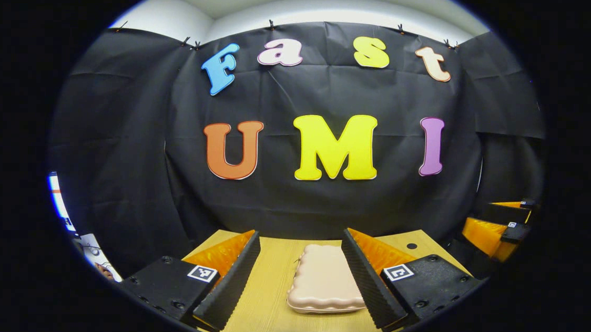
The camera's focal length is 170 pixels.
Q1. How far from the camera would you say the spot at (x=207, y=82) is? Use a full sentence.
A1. The estimated depth of the spot at (x=207, y=82) from the camera is 678 mm.

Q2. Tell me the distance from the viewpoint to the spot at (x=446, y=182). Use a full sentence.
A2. The photo places the spot at (x=446, y=182) at a depth of 541 mm.

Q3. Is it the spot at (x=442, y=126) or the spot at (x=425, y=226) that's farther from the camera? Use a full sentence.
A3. Out of the spot at (x=442, y=126) and the spot at (x=425, y=226), the one further from the camera is the spot at (x=425, y=226).

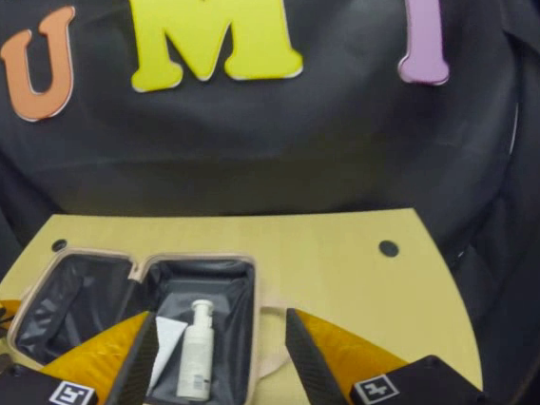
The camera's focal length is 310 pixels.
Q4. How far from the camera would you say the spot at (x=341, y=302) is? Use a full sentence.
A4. The estimated depth of the spot at (x=341, y=302) from the camera is 542 mm.

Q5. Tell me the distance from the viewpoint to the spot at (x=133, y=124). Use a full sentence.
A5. The photo places the spot at (x=133, y=124) at a depth of 630 mm.

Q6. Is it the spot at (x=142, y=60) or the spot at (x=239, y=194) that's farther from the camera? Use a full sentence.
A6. Out of the spot at (x=142, y=60) and the spot at (x=239, y=194), the one further from the camera is the spot at (x=239, y=194).

